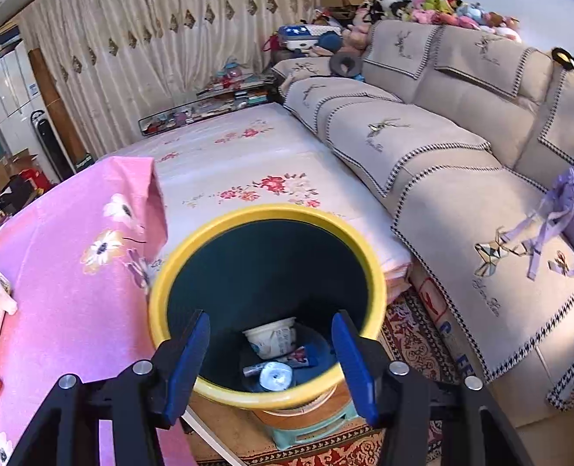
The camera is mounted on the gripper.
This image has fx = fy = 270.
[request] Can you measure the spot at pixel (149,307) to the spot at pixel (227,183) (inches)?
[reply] 43.3
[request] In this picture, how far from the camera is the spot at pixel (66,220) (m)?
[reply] 0.293
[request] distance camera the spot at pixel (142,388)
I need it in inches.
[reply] 2.3
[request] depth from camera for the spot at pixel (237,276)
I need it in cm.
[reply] 34.6
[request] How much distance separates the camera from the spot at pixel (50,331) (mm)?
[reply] 166
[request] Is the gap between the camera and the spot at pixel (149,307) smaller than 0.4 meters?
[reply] Yes.
